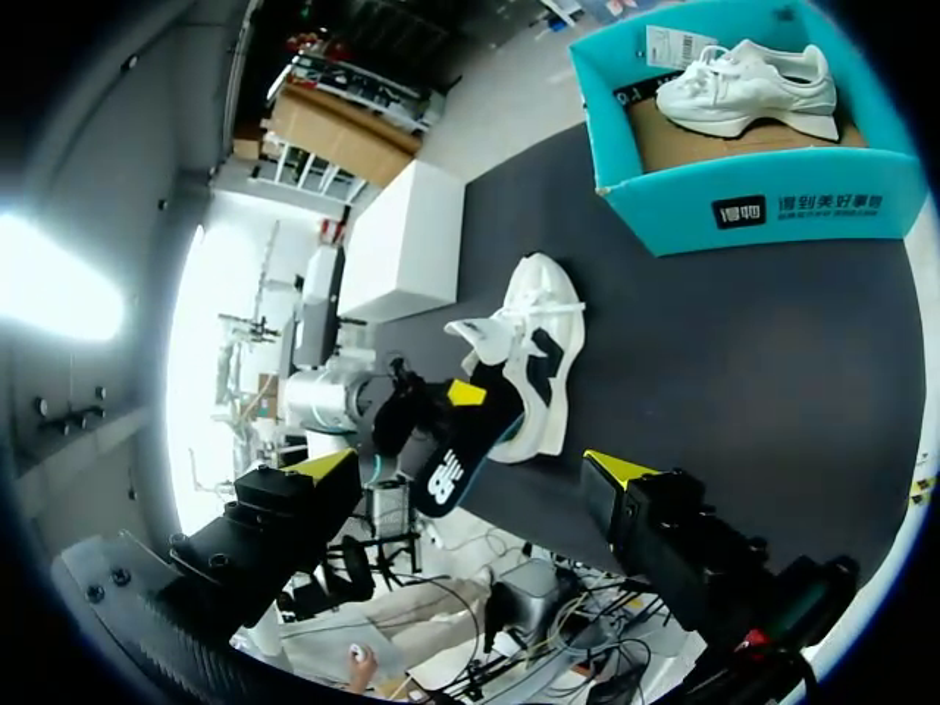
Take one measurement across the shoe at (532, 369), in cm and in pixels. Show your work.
Real span: about 22.8 cm
Edges: (506, 294), (560, 450)
Apparent span = sqrt((560 - 506)^2 + (450 - 294)^2) = 165 px
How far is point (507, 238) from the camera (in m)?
0.540
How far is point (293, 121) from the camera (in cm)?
225.6
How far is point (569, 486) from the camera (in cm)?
37.9
